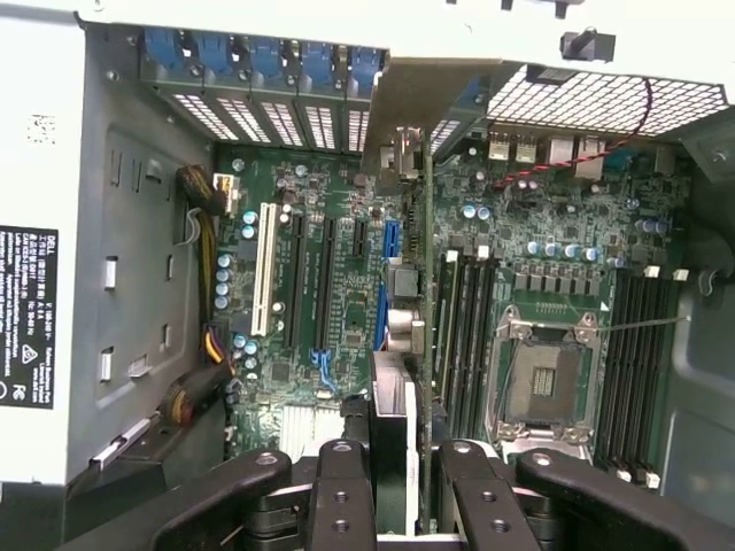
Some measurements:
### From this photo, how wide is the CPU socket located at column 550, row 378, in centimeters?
7.7

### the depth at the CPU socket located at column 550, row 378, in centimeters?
31.6

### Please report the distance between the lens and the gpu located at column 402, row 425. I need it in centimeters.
11.7

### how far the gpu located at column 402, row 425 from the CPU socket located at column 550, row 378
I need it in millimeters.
234

